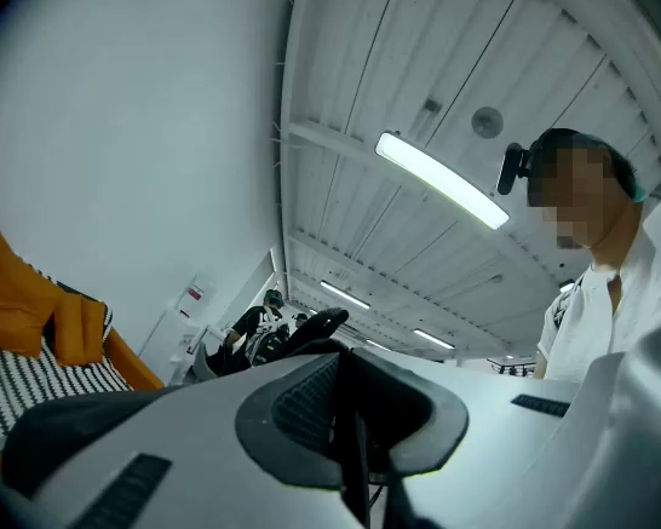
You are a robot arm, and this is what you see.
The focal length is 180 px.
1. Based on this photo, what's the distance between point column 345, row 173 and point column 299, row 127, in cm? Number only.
68.3
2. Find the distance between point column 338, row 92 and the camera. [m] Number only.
1.165
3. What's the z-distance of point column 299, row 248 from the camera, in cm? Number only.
383.6
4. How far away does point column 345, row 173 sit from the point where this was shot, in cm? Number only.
186.6
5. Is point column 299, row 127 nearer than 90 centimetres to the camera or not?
no
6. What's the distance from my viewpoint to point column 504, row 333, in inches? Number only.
109.8
